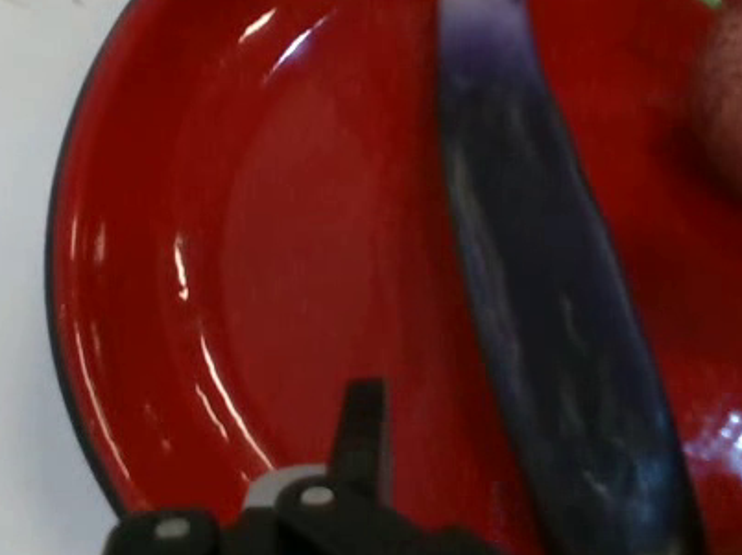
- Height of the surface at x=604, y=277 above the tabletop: 4 cm
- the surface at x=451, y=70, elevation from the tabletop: 4 cm
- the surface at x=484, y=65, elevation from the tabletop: 4 cm
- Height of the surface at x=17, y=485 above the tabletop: 0 cm
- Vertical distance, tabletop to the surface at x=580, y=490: 4 cm
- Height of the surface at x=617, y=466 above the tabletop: 4 cm
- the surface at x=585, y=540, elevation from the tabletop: 4 cm
